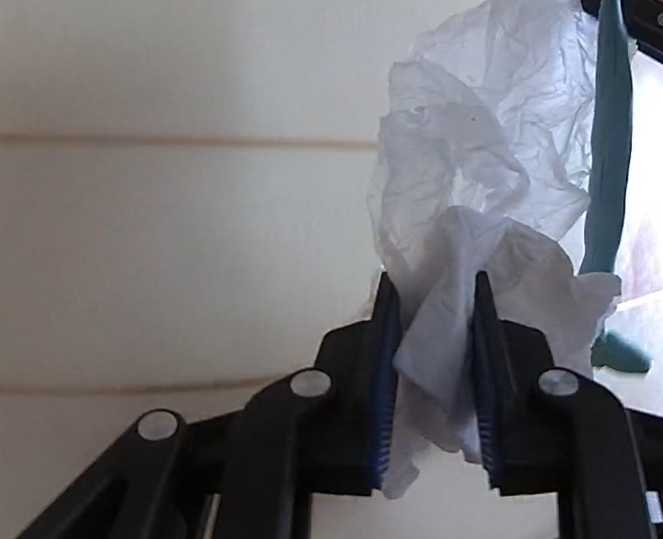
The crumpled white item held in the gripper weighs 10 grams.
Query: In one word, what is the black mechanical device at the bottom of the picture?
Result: Gripper
Query: Give me the depth of the spot at pixel (68, 214). In cm, please. Roughly is fine. Number only.
Result: 19
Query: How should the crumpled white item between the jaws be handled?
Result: It should be held with a gentle grip, as it is thin and could tear easily.
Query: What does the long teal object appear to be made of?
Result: It appears to be made of a soft, clay-like or rubbery material.
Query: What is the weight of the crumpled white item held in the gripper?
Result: 10 grams
Query: What is the direct line distance between the crumpled white tissue at pixel (436, 336) and the spot at pixel (72, 224)? In cm, please. Roughly is fine. Number only.
Result: 16
Query: I'm checking: the crumpled white tissue at pixel (436, 336) further than 5 centimetres from the camera?
Result: yes
